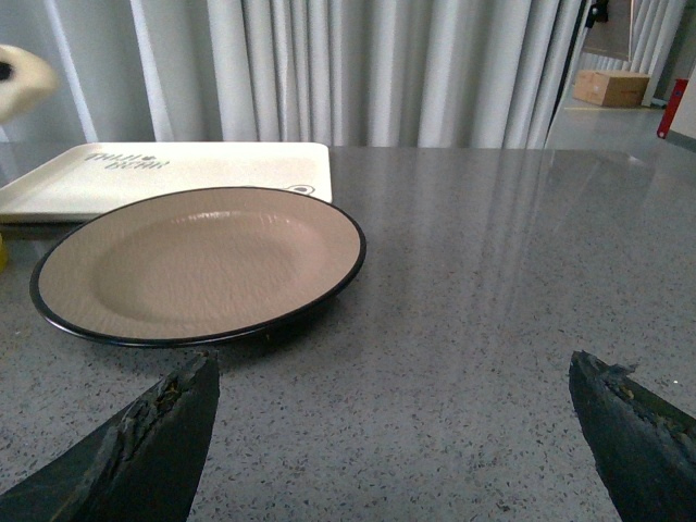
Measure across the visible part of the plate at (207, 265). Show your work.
Physical size ≈ 20.9 cm
Edges: (30, 289), (364, 245)
Size in pixels = √((364 - 30)² + (289 - 245)²) = 337 px
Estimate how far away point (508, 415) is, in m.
0.24
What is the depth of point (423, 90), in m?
0.70
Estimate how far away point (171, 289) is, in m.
0.31
